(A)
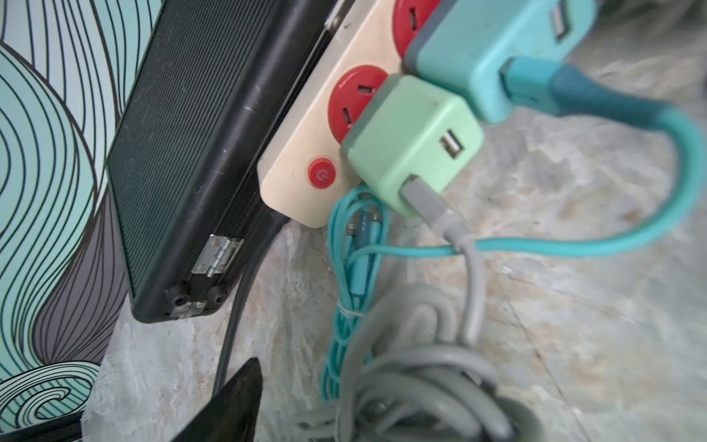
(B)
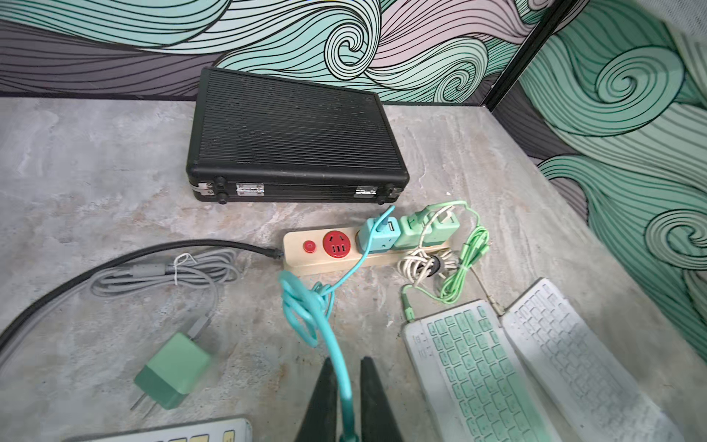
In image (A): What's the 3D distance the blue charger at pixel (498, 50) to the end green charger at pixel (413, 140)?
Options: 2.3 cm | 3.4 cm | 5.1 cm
3.4 cm
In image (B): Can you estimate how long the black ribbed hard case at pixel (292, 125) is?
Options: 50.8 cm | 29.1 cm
29.1 cm
